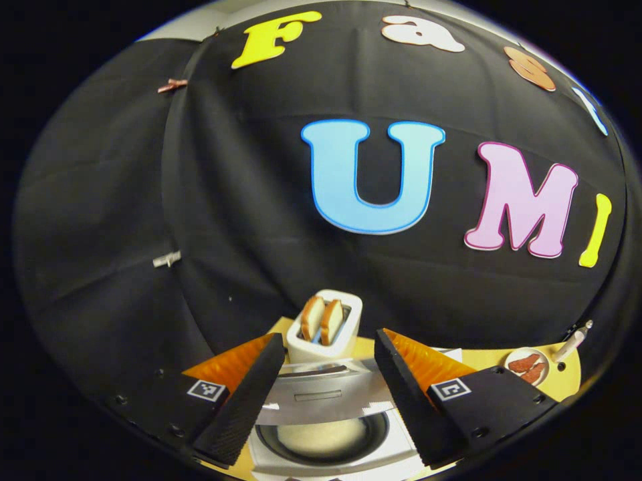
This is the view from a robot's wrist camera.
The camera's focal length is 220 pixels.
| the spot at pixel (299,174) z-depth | 521 mm |
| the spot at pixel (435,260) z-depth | 473 mm |
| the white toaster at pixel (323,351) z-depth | 347 mm |
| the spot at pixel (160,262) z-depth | 579 mm |
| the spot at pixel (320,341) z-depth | 386 mm |
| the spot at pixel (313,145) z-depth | 480 mm |
